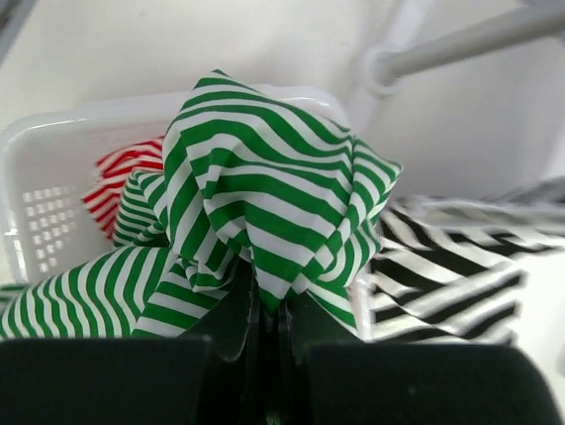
Verify: the point at (44, 216) has smaller depth from the camera than the point at (494, 260). Format: JSON
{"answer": true}

how far away is the point at (339, 185) from the camera in this shot
(in millimetres) Format: JSON
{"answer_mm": 116}

Between the point at (125, 406) and the point at (256, 136), which is nearer the lens? Format: JSON
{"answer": "point at (125, 406)"}

Depth estimate for the point at (283, 52), please. (in millimetres) Format: JSON
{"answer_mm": 410}

What distance separates the point at (385, 270) from the camera? (in millimetres) Format: JSON
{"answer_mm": 457}

Compute the norm of the vector from the point at (494, 260) to the point at (339, 185). (in millimetres) Format: JSON
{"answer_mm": 433}

